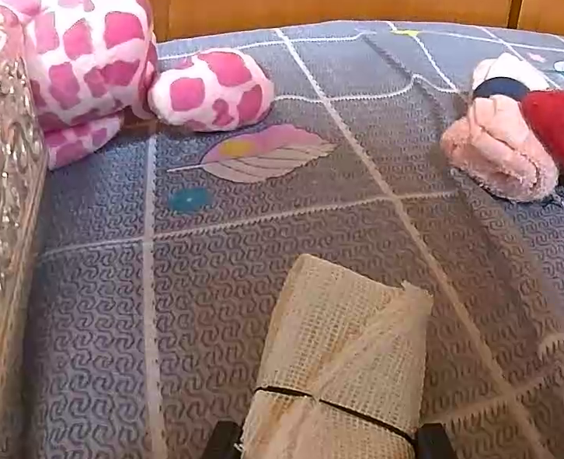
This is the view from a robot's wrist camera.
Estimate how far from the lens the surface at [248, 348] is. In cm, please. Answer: 14 cm
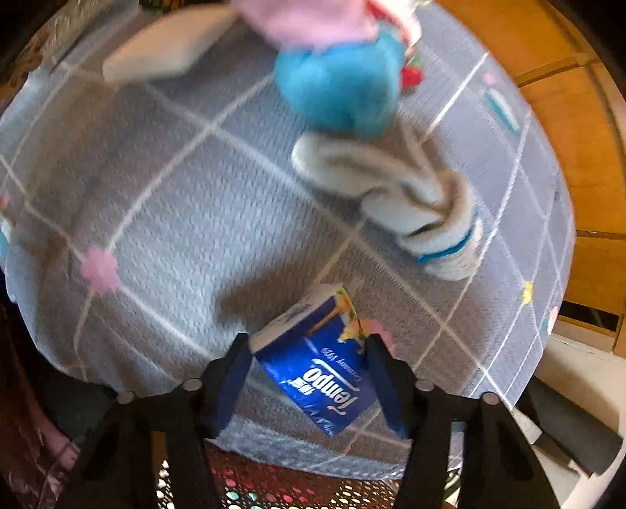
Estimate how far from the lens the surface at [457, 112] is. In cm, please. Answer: 15 cm
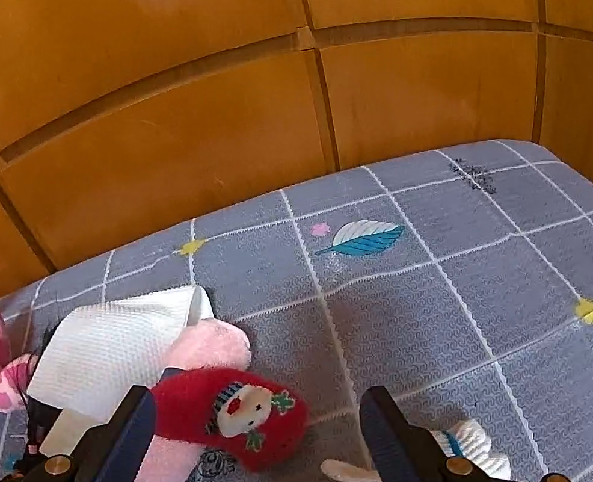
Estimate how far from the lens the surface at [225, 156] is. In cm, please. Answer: 42 cm
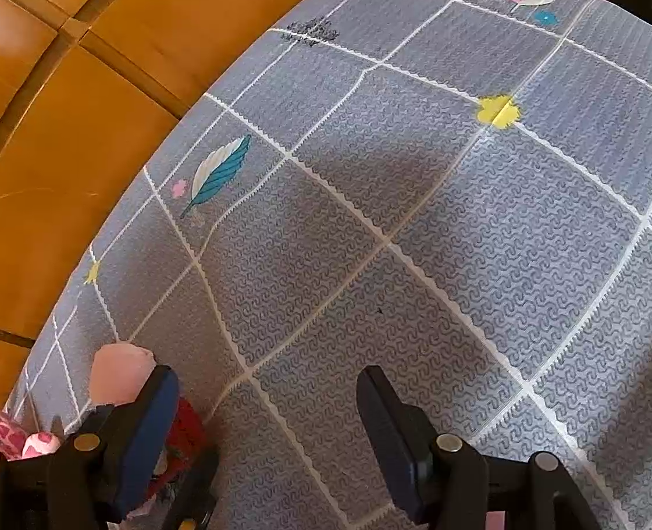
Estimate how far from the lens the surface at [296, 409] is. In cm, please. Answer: 18 cm
